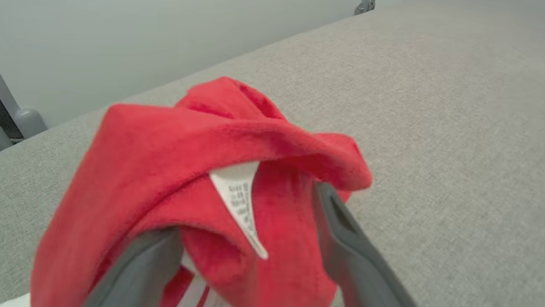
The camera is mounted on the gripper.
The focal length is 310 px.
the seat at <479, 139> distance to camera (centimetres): 28.5
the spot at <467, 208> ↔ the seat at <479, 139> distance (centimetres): 9.2
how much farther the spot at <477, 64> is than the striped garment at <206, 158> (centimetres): 30.5
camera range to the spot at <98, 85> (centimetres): 54.5
